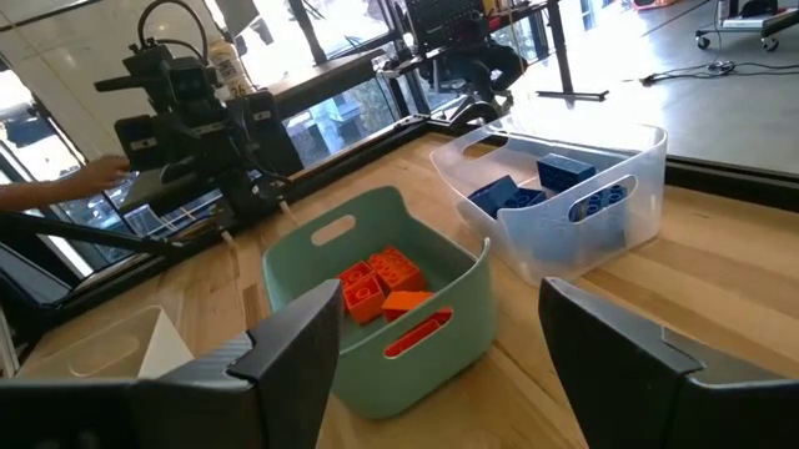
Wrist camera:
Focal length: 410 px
Which do the jaws come closer to, the teal bin @ (381,382) or the white rectangular bin @ (547,245)?
=> The teal bin
